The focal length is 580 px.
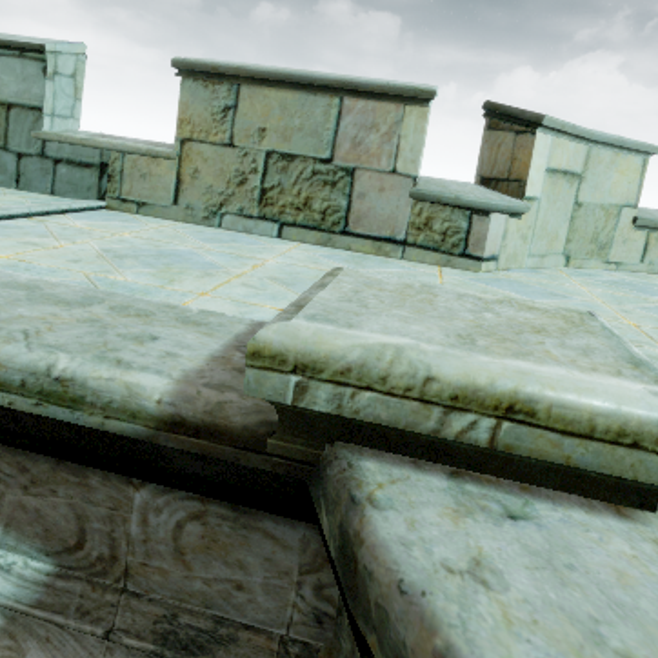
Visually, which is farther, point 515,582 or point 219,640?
point 219,640

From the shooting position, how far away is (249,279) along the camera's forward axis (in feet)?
11.4

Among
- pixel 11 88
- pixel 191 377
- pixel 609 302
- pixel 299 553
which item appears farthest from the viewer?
pixel 11 88

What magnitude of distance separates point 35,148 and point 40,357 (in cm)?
474

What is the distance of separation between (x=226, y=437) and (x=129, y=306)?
817 millimetres

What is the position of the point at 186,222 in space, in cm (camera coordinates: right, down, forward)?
(-134, -101, 533)

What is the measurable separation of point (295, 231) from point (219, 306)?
2489 mm

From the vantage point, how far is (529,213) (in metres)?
5.40

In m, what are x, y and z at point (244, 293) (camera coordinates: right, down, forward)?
(-0.45, -0.21, 3.11)

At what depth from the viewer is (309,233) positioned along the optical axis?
5.14 metres

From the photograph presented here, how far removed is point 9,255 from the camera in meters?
3.17

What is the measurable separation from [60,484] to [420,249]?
3769 mm

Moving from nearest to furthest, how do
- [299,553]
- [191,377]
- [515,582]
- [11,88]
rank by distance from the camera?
[515,582] < [191,377] < [299,553] < [11,88]

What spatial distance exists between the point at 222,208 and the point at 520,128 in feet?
9.35

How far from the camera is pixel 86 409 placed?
1.52 metres

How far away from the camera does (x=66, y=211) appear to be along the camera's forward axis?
4.84 m

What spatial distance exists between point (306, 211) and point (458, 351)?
13.1 ft

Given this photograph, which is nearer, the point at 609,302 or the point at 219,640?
the point at 219,640

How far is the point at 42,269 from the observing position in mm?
2972

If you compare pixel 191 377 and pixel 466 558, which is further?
pixel 191 377

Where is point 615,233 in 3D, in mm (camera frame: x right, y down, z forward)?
(3181, -1090, 6412)

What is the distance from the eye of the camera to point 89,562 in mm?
1835

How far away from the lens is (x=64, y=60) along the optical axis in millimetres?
5388
